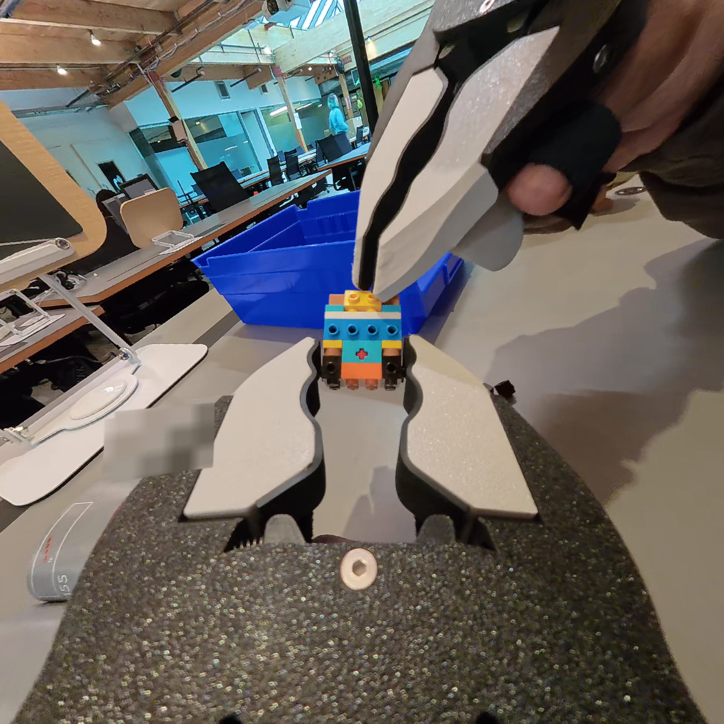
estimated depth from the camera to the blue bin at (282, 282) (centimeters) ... 32.9
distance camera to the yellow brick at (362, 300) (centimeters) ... 13.0
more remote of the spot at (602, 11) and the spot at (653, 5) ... spot at (653, 5)
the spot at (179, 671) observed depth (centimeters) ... 4.0
